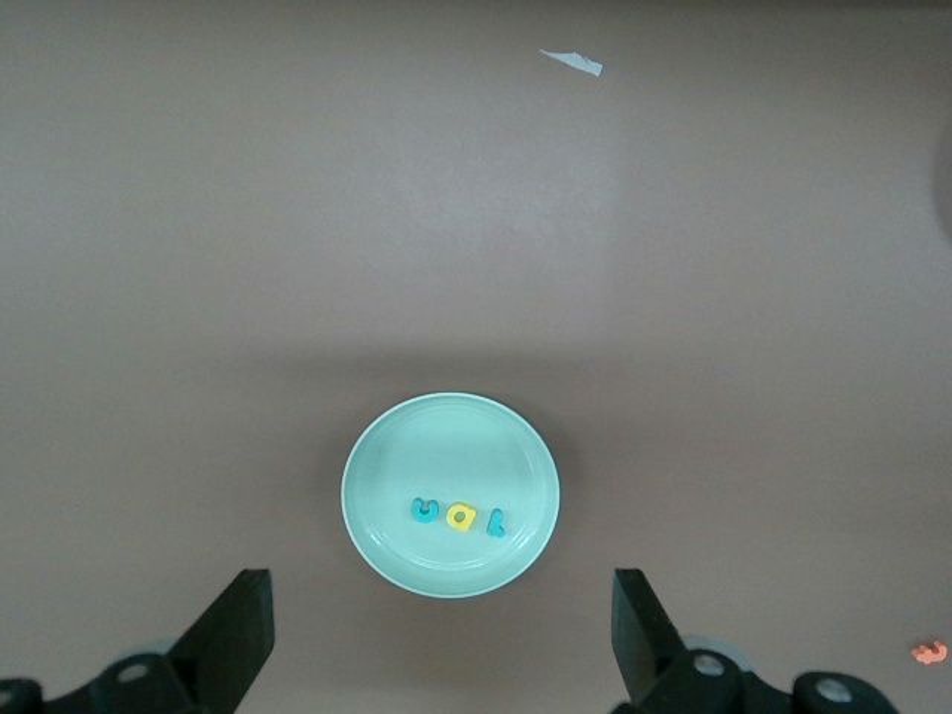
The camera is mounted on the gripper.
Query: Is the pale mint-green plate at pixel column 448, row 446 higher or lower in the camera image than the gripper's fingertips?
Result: higher
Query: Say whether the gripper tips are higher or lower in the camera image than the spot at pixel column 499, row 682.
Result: higher
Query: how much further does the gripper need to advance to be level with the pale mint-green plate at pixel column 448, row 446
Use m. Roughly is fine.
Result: approximately 0.37 m
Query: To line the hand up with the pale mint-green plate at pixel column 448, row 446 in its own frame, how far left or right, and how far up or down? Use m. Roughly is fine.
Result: 0.02 m left, 0.05 m down
